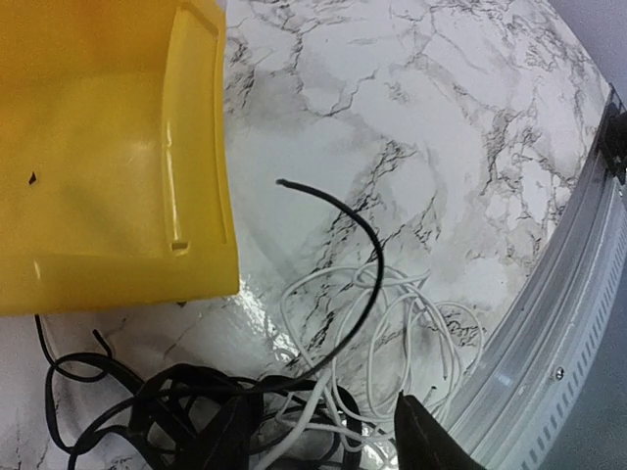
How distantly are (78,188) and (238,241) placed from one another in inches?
2.87

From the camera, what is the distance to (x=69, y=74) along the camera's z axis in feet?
0.365

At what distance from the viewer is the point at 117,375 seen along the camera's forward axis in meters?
0.101

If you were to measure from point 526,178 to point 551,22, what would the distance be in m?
0.390

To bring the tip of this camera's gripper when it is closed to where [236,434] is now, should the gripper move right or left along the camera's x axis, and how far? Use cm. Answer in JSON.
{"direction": "left", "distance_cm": 2.4}

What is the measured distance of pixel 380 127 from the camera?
0.556 feet

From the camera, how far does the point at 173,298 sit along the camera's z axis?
72 mm

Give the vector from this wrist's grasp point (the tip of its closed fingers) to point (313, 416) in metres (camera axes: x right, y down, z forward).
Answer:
(-0.004, 0.018, 0.029)

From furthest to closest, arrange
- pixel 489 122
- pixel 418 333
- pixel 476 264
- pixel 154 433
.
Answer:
pixel 489 122
pixel 476 264
pixel 418 333
pixel 154 433

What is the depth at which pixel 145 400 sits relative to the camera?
0.097 meters

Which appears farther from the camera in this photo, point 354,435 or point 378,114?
point 378,114

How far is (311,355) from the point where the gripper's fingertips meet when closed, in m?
0.040

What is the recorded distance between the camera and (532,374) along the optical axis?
17.7 centimetres

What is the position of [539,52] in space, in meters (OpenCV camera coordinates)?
(0.258, -0.222, 0.285)

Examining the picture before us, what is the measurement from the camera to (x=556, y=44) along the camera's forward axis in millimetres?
325

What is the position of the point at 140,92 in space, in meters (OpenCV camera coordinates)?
(-0.082, -0.068, 0.126)

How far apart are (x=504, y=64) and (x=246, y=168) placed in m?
0.259

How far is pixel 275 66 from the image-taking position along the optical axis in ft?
0.514

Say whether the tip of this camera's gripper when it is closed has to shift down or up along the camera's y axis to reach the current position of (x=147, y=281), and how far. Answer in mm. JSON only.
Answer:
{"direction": "up", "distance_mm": 45}

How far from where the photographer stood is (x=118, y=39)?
10.5cm

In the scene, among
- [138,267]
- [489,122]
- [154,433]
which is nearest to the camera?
[138,267]

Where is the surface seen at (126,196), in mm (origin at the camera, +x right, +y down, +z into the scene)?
(-77, -18, 117)

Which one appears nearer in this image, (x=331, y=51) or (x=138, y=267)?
(x=138, y=267)

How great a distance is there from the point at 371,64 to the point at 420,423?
0.187 m

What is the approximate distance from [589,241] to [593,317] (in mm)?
70

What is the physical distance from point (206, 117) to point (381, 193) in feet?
0.305

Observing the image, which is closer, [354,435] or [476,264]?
[354,435]
